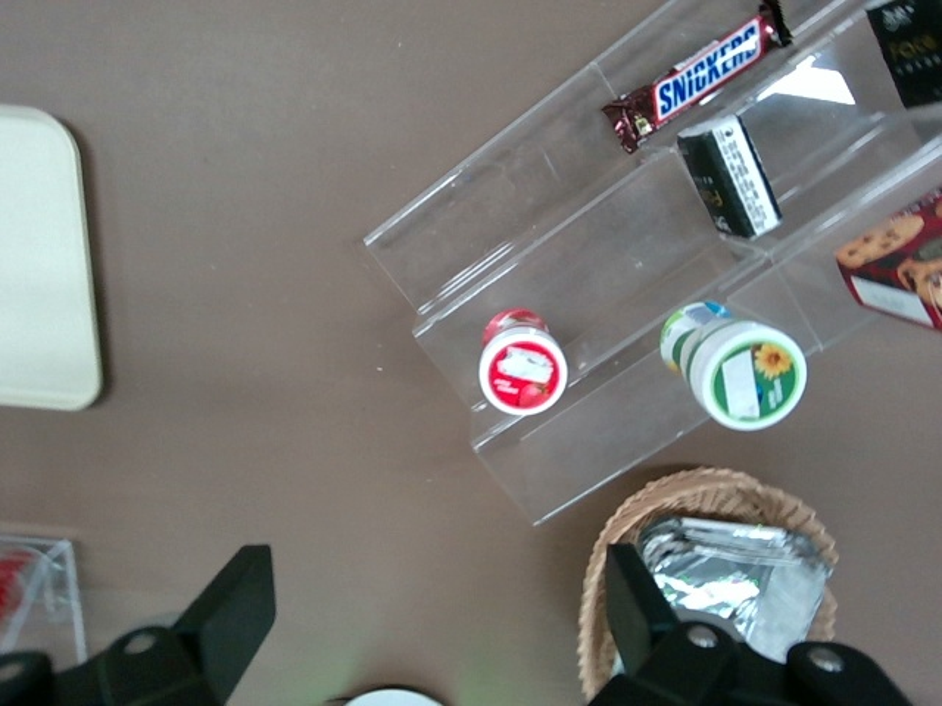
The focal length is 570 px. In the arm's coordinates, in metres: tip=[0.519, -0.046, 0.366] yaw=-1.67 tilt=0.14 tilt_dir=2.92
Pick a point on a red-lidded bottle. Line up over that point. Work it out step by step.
Red-lidded bottle: pixel (523, 364)
Where the gripper would land: (472, 325)
Error right in the picture ≈ 0.034 m
Error up in the picture ≈ -0.008 m
Picture right, in the arm's axes = (cos(yaw), sin(yaw)) = (cos(-1.67), sin(-1.67)) = (-0.099, -0.995)
Picture up, in the arm's axes = (-sin(yaw), cos(yaw)) = (0.995, -0.099)
Move = error right × picture right + error up × picture up = 0.034 × (-0.099, -0.995) + (-0.008) × (0.995, -0.099) = (-0.011, -0.033) m
Target = tip + move = (0.519, -0.046) + (-0.011, -0.033) = (0.508, -0.079) m
Distance to move = √((-0.011)² + (-0.033)²) = 0.035 m
Lined up already (within 0.02 m)? 0.035 ≥ 0.02, so no
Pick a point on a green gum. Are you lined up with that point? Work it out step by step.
Green gum: pixel (749, 372)
Where the gripper would land: (472, 325)
Error right in the picture ≈ 0.147 m
Error up in the picture ≈ 0.004 m
Picture right, in the arm's axes = (cos(yaw), sin(yaw)) = (cos(-1.67), sin(-1.67)) = (-0.099, -0.995)
Picture up, in the arm's axes = (-sin(yaw), cos(yaw)) = (0.995, -0.099)
Move = error right × picture right + error up × picture up = 0.147 × (-0.099, -0.995) + 0.004 × (0.995, -0.099) = (-0.011, -0.147) m
Target = tip + move = (0.519, -0.046) + (-0.011, -0.147) = (0.508, -0.193) m
Distance to move = √((-0.011)² + (-0.147)²) = 0.147 m
Lined up (within 0.02 m)? 0.147 ≥ 0.02, so no
